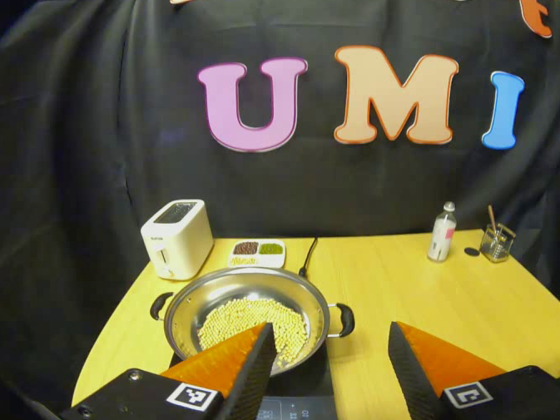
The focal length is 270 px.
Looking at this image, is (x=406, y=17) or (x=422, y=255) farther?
(x=422, y=255)

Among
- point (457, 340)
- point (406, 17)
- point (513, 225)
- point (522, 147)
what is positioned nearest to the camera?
point (457, 340)

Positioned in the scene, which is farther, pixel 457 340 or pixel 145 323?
pixel 145 323

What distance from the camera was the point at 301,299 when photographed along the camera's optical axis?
431mm

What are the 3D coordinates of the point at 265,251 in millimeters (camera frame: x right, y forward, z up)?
(-42, 742, -132)

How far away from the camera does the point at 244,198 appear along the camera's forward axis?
0.790m

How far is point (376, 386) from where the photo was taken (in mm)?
329

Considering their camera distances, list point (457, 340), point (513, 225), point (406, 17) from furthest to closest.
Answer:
point (513, 225), point (406, 17), point (457, 340)

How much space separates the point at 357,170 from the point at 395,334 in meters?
0.629

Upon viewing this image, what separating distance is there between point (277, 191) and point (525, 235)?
1007 mm

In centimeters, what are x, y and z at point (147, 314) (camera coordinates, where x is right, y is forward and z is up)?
(-31.8, 51.9, -26.6)

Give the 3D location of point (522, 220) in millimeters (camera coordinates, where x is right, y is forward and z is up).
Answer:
(927, 715, -46)

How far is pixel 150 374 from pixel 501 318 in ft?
2.190

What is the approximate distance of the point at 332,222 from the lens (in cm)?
78.5

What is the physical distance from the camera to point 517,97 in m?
0.497

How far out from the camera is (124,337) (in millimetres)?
447

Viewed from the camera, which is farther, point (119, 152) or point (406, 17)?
point (119, 152)

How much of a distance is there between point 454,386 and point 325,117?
0.678 metres

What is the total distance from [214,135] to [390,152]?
0.495 meters

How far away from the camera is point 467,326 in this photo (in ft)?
1.341

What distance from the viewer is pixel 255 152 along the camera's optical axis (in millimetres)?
723

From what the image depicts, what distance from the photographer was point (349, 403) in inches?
12.00

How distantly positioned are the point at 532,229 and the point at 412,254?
63.3 centimetres
